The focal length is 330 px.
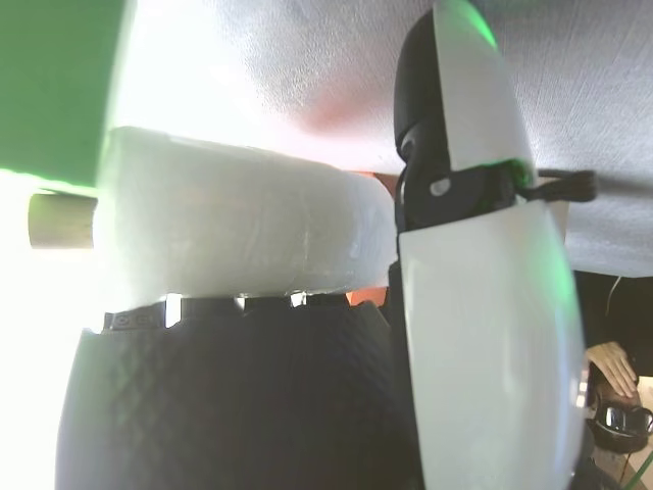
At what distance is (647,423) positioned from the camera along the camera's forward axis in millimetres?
785

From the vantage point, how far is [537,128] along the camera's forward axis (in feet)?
0.396

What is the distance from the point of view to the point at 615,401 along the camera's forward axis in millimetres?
840

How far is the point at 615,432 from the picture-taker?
0.840 metres

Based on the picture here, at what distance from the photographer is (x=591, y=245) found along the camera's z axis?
328 mm
